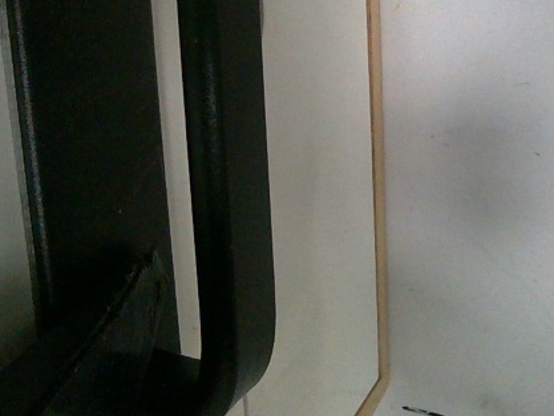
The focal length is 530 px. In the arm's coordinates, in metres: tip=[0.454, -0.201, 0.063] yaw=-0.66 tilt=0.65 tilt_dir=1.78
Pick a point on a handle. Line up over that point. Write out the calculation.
Handle: pixel (187, 394)
Spot straight below the gripper: (495, 155)
Offset right in the image ≈ -0.018 m
Offset up in the image ≈ -0.023 m
Image right, in the arm's axes = (cos(yaw), sin(yaw)) = (cos(-0.66), sin(-0.66)) = (0.790, -0.613)
Image up, in the arm's axes = (-sin(yaw), cos(yaw)) = (0.613, 0.790)
Move = offset right × image right + offset up × image up = -0.018 × (0.790, -0.613) + (-0.023) × (0.613, 0.790) = (-0.028, -0.007) m
New position = tip + move = (0.454, -0.201) + (-0.028, -0.007) = (0.426, -0.208) m
Length of the move = √((-0.028)² + (-0.007)²) = 0.029 m
Lined up before moving (within 0.02 m)? 0.029 ≥ 0.02, so no
